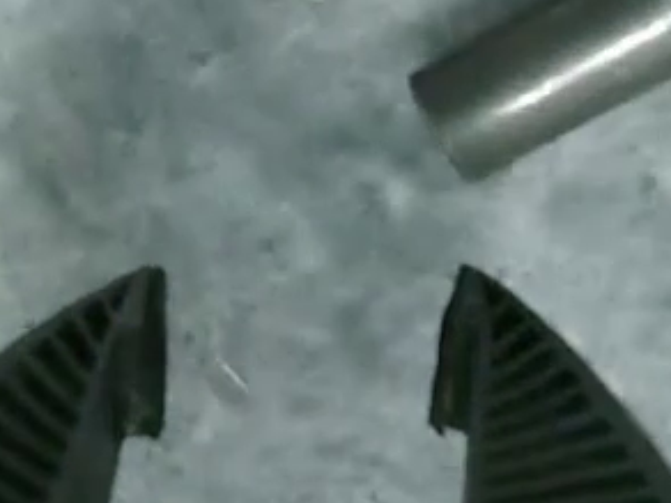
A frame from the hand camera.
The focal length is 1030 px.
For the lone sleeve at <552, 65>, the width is 18 millimetres.
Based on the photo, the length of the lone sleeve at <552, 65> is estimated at 34 millimetres.
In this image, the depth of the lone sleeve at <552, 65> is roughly 136 millimetres.
